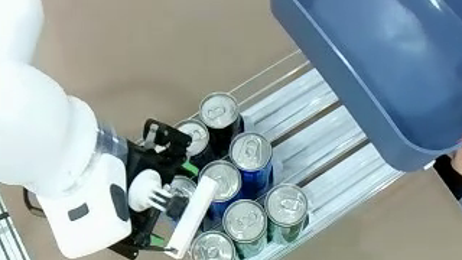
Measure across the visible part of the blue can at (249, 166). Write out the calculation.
Real size ≈ 4.4 cm
Edges: (236, 166), (272, 166)
Apparent size = 272 − 236 = 36 px
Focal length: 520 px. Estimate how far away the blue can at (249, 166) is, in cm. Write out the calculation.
Depth = focal length × real size / apparent size = 520 × 4.4 / 36 = 63.6 cm
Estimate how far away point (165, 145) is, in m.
0.552
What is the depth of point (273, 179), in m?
0.758
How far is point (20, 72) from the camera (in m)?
0.329
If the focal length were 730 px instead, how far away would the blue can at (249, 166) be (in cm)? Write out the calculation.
Depth = focal length × real size / apparent size = 730 × 4.4 / 36 = 89.2 cm
